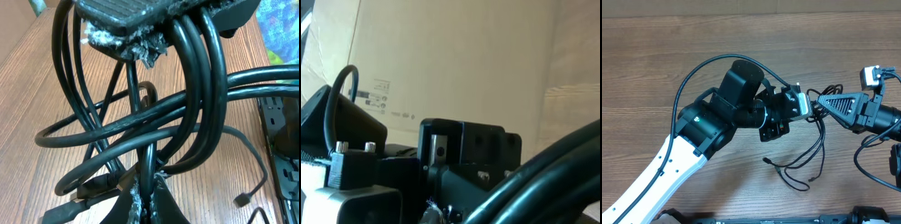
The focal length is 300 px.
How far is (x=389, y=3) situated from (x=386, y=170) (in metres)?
0.926

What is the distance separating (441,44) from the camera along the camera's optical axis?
0.993 metres

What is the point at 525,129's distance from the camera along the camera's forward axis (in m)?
1.012

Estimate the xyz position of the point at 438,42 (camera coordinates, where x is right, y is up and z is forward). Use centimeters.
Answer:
(-4.0, 23.2, 99.3)

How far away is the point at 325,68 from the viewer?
38.04 inches

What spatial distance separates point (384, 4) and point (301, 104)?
0.422m

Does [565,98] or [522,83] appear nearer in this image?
[565,98]

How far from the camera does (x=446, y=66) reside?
3.263 feet

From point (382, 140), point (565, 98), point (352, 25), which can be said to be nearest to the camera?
point (382, 140)

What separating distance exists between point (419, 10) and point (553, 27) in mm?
463

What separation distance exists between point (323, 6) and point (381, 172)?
0.972 meters

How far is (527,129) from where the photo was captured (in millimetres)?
1012

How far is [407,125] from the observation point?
3.225ft

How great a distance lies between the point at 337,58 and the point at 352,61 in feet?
0.163

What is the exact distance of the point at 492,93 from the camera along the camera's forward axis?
100.7cm

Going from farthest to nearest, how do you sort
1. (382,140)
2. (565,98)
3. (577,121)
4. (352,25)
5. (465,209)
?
(352,25) > (565,98) > (577,121) > (382,140) > (465,209)

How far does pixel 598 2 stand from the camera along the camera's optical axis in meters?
0.751

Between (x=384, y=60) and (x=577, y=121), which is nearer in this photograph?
(x=577, y=121)

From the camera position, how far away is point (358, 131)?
0.691 ft

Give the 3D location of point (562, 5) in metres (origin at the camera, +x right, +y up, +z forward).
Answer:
(0.377, 0.361, 0.987)

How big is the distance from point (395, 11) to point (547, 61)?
0.542 m

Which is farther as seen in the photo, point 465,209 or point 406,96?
point 406,96

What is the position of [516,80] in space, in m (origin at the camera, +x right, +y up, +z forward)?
(0.228, 0.108, 1.013)
